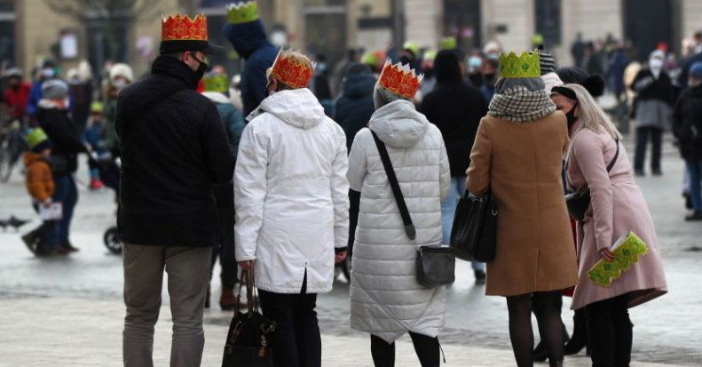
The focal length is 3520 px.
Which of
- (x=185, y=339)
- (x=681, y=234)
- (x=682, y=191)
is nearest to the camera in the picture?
(x=185, y=339)

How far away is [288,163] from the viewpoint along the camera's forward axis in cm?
1641

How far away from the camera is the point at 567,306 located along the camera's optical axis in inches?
1056

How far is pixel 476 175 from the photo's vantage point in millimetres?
17200

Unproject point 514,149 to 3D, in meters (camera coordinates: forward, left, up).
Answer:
(17.09, -0.79, 0.16)

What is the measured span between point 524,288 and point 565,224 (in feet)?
1.38

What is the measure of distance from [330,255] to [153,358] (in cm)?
555

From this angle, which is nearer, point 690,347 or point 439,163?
point 439,163

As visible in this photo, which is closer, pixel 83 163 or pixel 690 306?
pixel 690 306

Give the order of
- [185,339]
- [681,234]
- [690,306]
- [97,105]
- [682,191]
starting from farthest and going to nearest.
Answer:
[97,105]
[682,191]
[681,234]
[690,306]
[185,339]

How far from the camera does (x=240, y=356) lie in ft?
52.7

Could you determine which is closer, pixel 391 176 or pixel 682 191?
pixel 391 176

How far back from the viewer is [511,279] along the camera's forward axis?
17166mm

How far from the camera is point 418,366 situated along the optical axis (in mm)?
21010

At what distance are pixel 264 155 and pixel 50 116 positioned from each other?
20490mm

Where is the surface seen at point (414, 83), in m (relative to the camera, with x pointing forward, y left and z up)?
(17.33, -0.31, 0.49)

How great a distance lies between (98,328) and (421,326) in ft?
28.4

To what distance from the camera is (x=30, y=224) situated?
148ft

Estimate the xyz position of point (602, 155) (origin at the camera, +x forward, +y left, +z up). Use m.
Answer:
(17.62, -1.26, 0.14)

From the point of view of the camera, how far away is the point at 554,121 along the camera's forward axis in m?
17.2

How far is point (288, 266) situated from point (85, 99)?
58.4 meters

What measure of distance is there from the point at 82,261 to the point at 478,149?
1907 centimetres

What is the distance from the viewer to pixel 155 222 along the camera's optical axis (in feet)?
52.2
